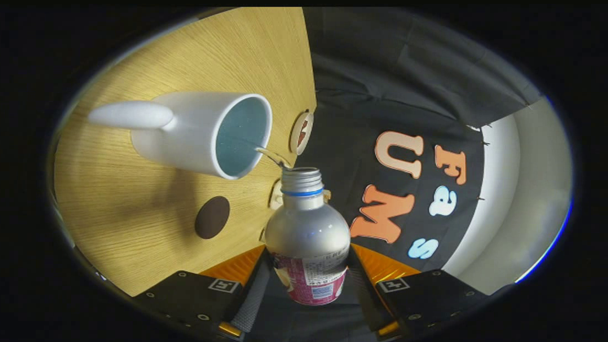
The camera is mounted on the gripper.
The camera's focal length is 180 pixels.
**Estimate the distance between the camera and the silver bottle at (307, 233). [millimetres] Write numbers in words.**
one hundred seven millimetres

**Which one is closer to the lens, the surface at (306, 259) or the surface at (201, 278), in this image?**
the surface at (201, 278)

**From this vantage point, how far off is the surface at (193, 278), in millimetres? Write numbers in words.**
sixty-two millimetres

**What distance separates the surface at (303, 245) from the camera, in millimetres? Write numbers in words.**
one hundred four millimetres

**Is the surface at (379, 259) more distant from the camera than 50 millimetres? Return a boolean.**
true

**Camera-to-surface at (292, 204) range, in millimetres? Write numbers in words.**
one hundred fourteen millimetres

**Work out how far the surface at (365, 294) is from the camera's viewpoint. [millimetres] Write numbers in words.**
seventy-three millimetres

